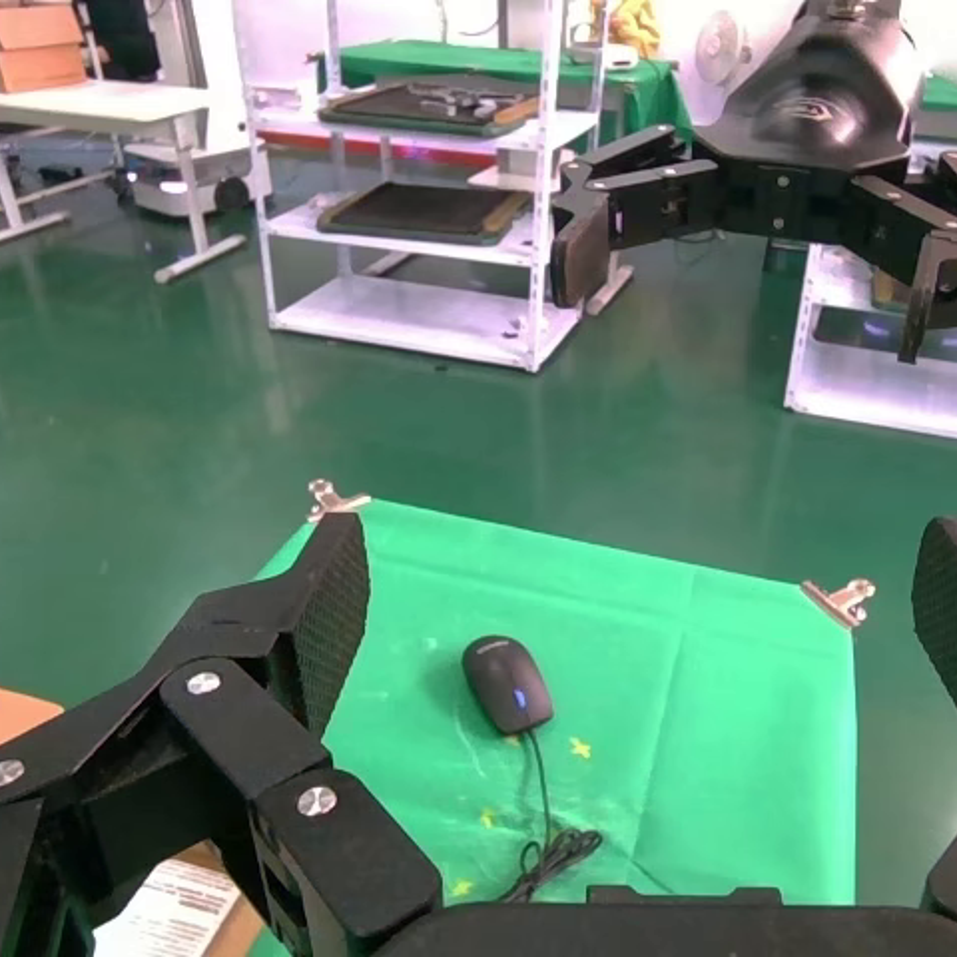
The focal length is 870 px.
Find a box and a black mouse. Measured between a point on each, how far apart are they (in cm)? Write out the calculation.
Box: pixel (12, 44), depth ≈ 277.9 cm
Black mouse: pixel (501, 668), depth ≈ 70.4 cm
Difference across the image ≈ 240.2 cm
Depth difference = 277.9 - 70.4 = 207.5 cm
Straight-line distance = √(difference across the image² + depth difference²) = √(240.2² + 207.5²) = 317.4 cm
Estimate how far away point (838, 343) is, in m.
2.582
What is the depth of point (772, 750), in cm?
70.1
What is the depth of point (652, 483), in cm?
200.4
